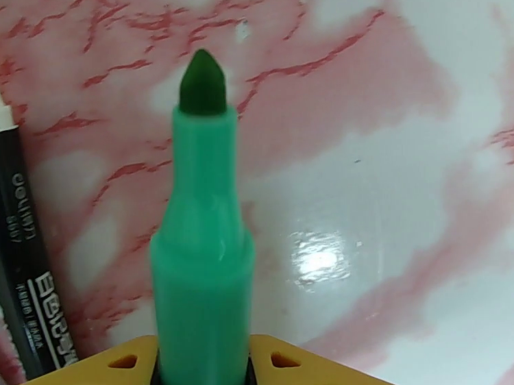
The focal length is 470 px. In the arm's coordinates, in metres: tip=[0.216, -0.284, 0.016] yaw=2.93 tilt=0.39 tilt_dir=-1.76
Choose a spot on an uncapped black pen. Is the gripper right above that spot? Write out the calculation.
Uncapped black pen: pixel (9, 238)
Going straight down, the gripper lands at: (179, 337)
Offset right in the picture ≈ -0.034 m
Offset up in the picture ≈ 0.022 m
Picture right, in the arm's axes = (cos(yaw), sin(yaw)) = (cos(2.93), sin(2.93)) = (-0.978, 0.210)
Picture up, in the arm's axes = (-sin(yaw), cos(yaw)) = (-0.210, -0.978)
Move = offset right × picture right + offset up × picture up = -0.034 × (-0.978, 0.210) + 0.022 × (-0.210, -0.978) = (0.029, -0.029) m
New position = tip + move = (0.216, -0.284) + (0.029, -0.029) = (0.245, -0.313) m
Distance to move = √(0.029² + (-0.029)²) = 0.041 m
Lined up (within 0.02 m)? 0.041 ≥ 0.02, so no
